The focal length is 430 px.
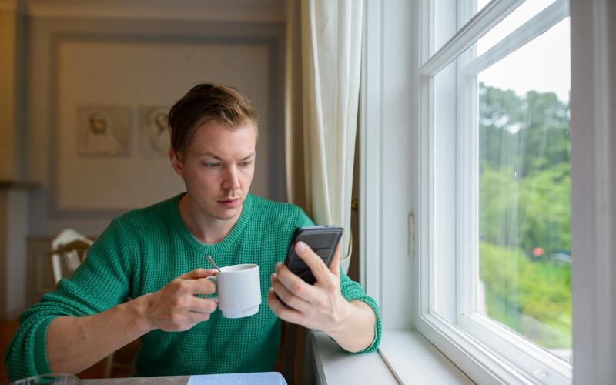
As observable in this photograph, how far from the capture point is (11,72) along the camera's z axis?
412 cm

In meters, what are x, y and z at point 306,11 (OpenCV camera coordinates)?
(-0.01, -0.57, 1.35)

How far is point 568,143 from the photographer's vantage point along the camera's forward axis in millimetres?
671

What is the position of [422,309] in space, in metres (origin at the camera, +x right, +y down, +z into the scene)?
(0.33, 0.34, 1.25)

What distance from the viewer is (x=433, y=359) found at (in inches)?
41.1

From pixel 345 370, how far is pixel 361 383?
8 centimetres

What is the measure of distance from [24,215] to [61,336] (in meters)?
3.97

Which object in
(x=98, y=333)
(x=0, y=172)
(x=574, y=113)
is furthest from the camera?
(x=0, y=172)

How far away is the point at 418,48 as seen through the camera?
4.13 ft

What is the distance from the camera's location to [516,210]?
2.86 feet

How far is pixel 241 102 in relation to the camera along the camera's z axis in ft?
3.97

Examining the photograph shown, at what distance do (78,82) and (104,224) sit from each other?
1448mm

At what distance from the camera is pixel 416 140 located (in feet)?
4.18

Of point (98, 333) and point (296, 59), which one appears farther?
point (296, 59)

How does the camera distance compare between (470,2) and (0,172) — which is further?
(0,172)

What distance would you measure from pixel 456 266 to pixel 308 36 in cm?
80

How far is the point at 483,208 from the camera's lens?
1026mm

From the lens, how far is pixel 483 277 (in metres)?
1.03

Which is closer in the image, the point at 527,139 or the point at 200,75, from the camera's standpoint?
the point at 527,139

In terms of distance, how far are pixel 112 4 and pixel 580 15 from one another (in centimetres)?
469

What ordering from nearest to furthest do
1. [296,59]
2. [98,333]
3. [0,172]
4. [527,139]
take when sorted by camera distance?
[527,139] → [98,333] → [296,59] → [0,172]

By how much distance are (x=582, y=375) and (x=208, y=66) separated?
4.39 meters

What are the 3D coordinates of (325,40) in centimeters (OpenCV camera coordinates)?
(5, -45, 127)
